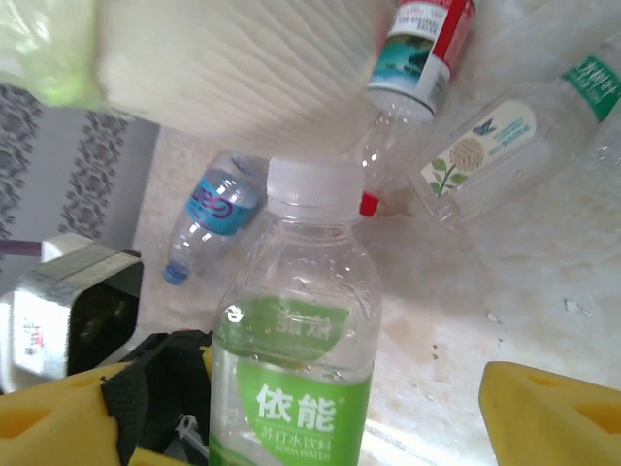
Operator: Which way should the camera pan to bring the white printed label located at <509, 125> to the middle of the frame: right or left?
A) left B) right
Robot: B)
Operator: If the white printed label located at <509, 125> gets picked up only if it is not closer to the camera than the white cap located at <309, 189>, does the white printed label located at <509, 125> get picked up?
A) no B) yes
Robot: B)
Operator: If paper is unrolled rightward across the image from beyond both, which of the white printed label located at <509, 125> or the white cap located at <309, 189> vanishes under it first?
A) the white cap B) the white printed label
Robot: A)
